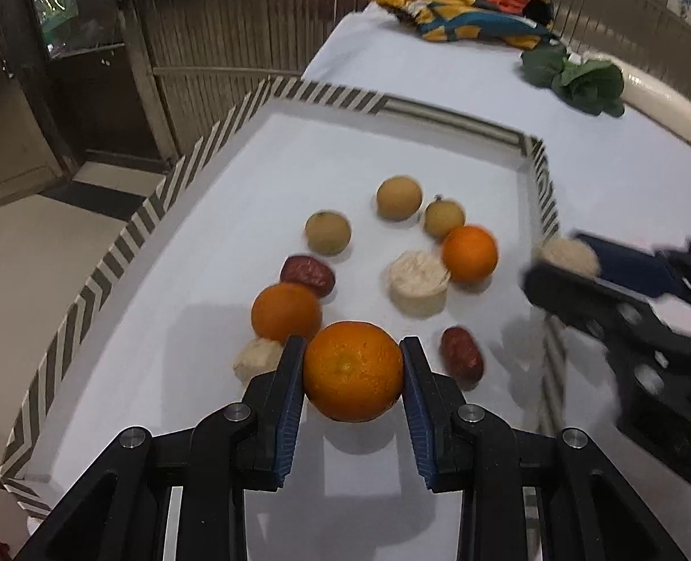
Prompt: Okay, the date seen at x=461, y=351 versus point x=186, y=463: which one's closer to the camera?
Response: The closer one is point x=186, y=463.

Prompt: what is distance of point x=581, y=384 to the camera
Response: Around 159 mm.

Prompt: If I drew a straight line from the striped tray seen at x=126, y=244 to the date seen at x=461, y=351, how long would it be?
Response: The distance is about 177 mm.

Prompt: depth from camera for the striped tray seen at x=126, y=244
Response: I'd say 161 mm.

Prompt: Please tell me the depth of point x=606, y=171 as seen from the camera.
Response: 264 mm, roughly.

